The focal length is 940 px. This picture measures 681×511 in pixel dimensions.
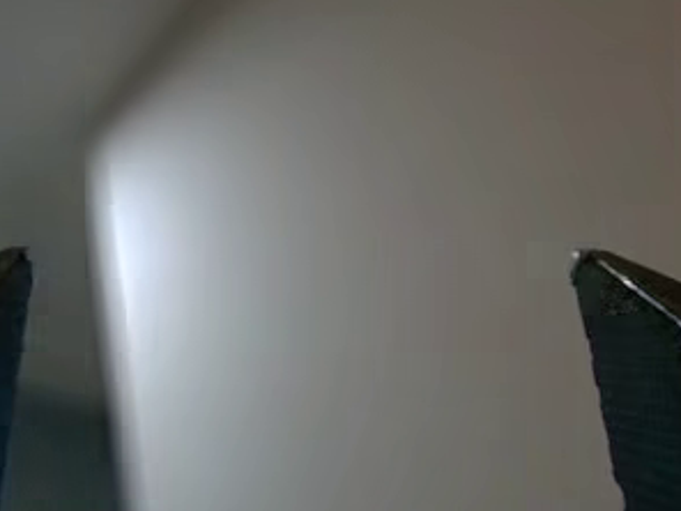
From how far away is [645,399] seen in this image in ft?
0.32

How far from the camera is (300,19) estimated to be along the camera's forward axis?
0.74 meters

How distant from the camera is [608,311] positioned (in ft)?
0.34

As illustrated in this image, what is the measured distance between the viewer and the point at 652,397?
0.10m
